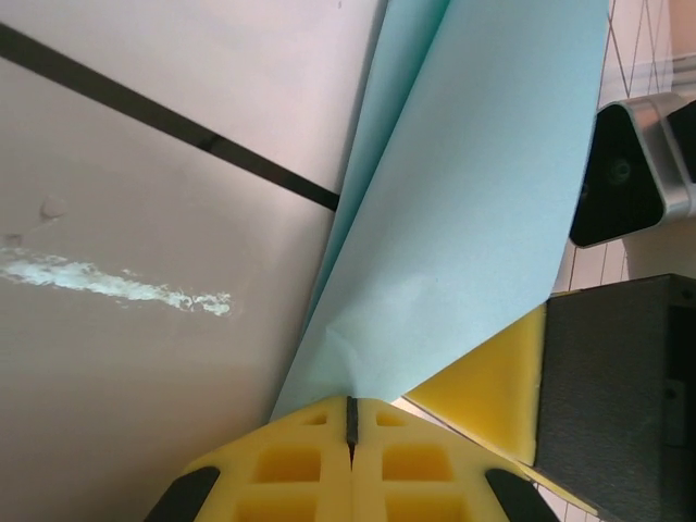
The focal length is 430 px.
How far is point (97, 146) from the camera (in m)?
0.061
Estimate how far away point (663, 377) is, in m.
0.098
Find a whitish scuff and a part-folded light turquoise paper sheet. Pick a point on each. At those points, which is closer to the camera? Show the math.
Whitish scuff: pixel (25, 266), depth ≈ 5.6 cm
Part-folded light turquoise paper sheet: pixel (450, 252), depth ≈ 8.9 cm
Depths: 5.6 < 8.9
Closer: whitish scuff
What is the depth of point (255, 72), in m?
0.079
